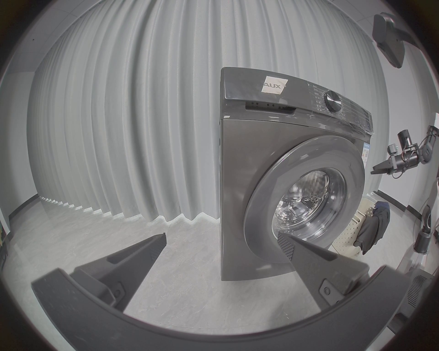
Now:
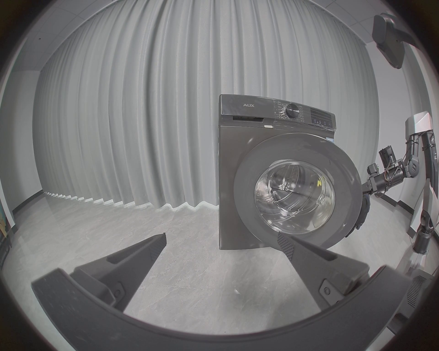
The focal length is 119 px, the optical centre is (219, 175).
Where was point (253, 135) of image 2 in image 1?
[276, 134]
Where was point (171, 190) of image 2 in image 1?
[163, 201]
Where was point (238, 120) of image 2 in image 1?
[255, 109]
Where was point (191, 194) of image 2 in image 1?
[187, 205]
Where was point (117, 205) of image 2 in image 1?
[106, 216]
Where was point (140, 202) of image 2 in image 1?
[129, 214]
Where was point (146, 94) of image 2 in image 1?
[131, 88]
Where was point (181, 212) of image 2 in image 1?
[176, 227]
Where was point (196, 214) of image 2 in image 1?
[193, 229]
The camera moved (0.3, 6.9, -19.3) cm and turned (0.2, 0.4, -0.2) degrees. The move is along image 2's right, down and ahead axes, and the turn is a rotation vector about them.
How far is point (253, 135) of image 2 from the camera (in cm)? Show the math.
In image 1: (276, 134)
Lens distortion: too large to triangulate
Depth ≈ 44.6 cm
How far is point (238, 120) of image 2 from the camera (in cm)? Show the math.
In image 1: (255, 109)
Lens distortion: too large to triangulate
Depth ≈ 42.8 cm
